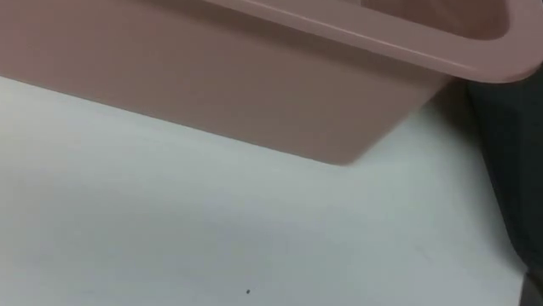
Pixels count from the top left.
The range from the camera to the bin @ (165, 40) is 23 centimetres.
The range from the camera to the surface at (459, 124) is 33 centimetres.
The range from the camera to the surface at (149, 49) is 24 centimetres.
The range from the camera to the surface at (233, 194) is 27 centimetres.
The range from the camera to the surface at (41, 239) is 23 centimetres.
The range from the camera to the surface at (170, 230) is 25 centimetres.
